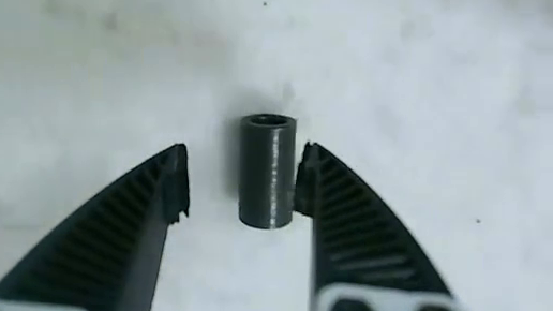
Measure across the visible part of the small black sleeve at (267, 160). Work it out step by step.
Physical span: about 3.7 cm
Edges: (266, 229), (268, 114)
Span in pixels = sqrt((268 - 266)^2 + (229 - 114)^2) = 115 px
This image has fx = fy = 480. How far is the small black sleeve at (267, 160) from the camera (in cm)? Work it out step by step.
Depth = focal length * physical span / span in pixels = 480 * 3.7 / 115 = 15.4 cm
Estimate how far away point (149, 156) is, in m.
0.17
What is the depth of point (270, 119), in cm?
15.9
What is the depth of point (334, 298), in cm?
7.9
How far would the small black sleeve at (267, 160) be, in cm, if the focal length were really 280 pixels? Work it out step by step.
Depth = focal length * physical span / span in pixels = 280 * 3.7 / 115 = 9.0 cm
